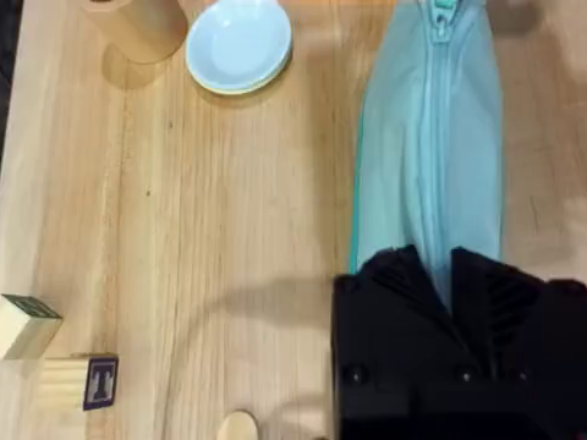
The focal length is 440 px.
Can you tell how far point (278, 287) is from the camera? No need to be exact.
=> It's 11 inches away.
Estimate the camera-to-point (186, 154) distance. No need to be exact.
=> Looks like 13 inches.
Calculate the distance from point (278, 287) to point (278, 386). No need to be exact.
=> Best guess: 2 inches.
